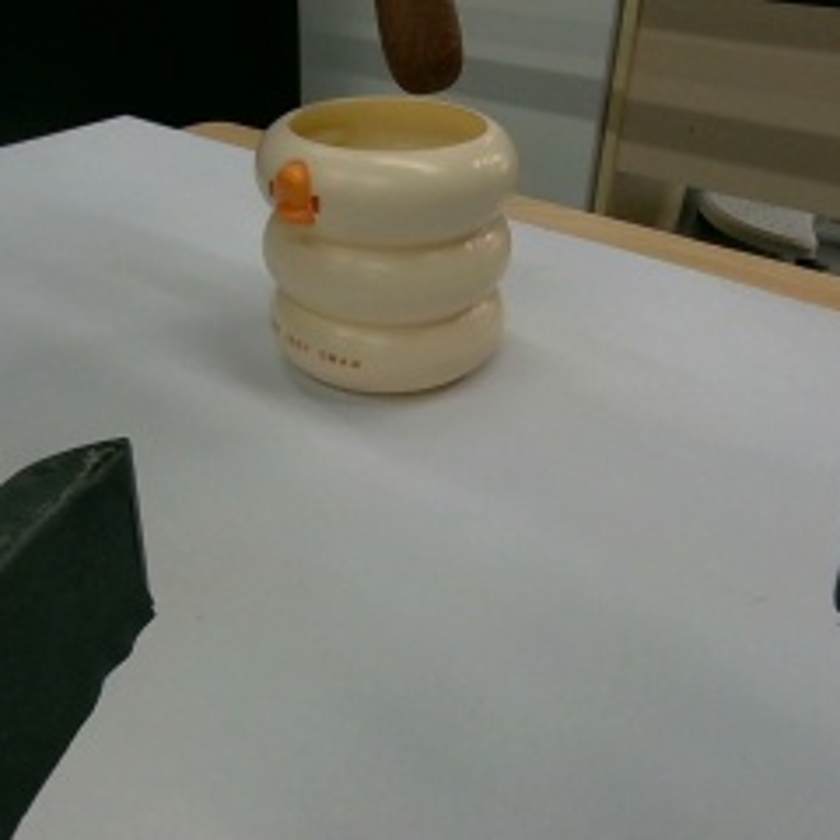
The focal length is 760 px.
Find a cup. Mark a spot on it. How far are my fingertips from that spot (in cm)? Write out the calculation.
Where the fingertips would meet: at (482, 464), depth ~ 11.2 cm
Cup: at (383, 169), depth ~ 25.9 cm
Ahead = object depth - fingertip depth = 25.9 - 11.2 = 14.7 cm
Right of the fingertips ~ -2.2 cm
Down from the fingertips ~ -9.1 cm
Distance = sqrt(ahead**2 + right**2 + down**2) = sqrt(14.7**2 + (-2.2)**2 + (-9.1)**2) = 17.4 cm
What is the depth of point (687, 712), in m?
0.201
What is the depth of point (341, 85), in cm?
167.4
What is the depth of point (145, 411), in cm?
30.6
